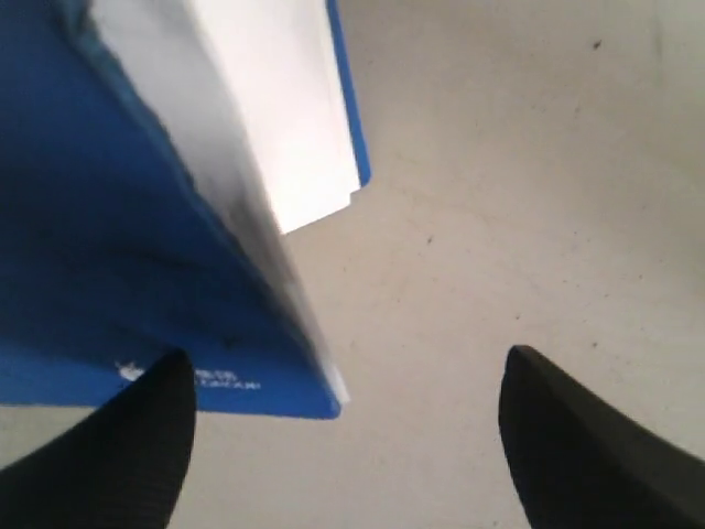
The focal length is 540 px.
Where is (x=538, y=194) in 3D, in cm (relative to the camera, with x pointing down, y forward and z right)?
(-1.7, 19.3, 6.6)

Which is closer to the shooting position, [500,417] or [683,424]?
[500,417]

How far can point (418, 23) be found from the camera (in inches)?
7.64

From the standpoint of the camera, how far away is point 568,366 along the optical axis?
195 millimetres

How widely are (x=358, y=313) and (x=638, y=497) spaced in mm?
139

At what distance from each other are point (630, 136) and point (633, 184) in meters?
0.017

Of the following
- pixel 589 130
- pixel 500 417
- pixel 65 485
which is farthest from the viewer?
pixel 589 130

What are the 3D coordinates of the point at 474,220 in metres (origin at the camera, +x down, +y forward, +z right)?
(-0.008, 0.196, 0.045)

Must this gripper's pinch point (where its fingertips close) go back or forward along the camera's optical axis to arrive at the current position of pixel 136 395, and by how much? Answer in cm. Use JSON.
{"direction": "back", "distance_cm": 2.5}

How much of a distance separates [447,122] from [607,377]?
10.6cm

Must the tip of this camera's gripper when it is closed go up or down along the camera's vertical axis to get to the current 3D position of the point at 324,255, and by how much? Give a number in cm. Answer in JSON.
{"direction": "up", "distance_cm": 2.9}

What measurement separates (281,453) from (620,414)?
5.80 inches

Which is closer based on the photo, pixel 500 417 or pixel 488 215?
pixel 500 417

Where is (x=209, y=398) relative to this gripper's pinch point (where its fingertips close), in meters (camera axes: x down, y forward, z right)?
(0.007, 0.022, -0.038)

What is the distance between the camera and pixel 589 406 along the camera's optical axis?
9.0cm

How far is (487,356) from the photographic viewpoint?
0.649 ft

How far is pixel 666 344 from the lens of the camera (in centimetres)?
19.1

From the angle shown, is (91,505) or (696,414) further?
(696,414)

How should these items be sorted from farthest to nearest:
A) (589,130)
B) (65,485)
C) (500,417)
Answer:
1. (589,130)
2. (500,417)
3. (65,485)

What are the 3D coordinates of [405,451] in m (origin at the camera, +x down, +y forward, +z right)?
(0.077, 0.202, 0.020)

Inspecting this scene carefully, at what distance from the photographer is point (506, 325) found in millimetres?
197

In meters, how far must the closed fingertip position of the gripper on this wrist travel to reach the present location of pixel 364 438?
0.092

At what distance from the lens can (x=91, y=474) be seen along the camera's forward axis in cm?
7.3

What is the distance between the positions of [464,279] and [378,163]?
0.053 metres

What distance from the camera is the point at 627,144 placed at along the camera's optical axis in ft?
0.620

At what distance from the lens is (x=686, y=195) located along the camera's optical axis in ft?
0.616

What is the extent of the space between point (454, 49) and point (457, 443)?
0.142 m
